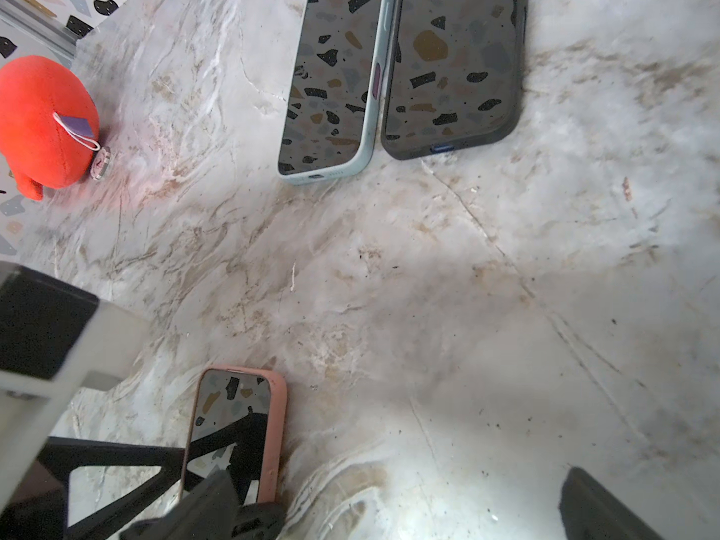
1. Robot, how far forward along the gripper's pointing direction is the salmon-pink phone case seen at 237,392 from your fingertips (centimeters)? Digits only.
9.3
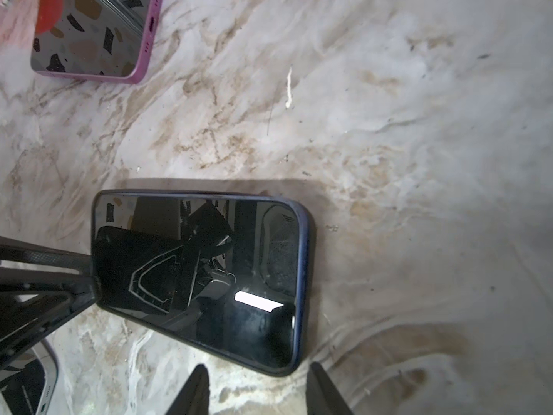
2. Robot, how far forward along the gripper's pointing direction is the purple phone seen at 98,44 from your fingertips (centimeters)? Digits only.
16.5
